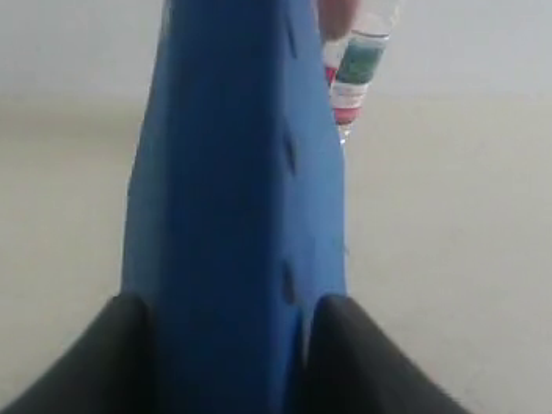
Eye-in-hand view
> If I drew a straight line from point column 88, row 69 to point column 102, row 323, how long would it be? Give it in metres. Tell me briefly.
A string stretched from point column 88, row 69 to point column 102, row 323 would measure 0.66 metres.
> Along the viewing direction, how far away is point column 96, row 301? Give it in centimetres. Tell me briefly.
Looking through the camera, point column 96, row 301 is about 52 centimetres away.
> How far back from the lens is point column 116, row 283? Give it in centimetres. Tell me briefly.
In this image, the depth of point column 116, row 283 is roughly 54 centimetres.
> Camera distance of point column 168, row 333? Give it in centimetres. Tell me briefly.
From where the picture was taken, point column 168, row 333 is about 10 centimetres away.
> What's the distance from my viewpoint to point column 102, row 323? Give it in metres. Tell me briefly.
The depth of point column 102, row 323 is 0.10 metres.
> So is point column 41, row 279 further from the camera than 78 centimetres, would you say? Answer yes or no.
No
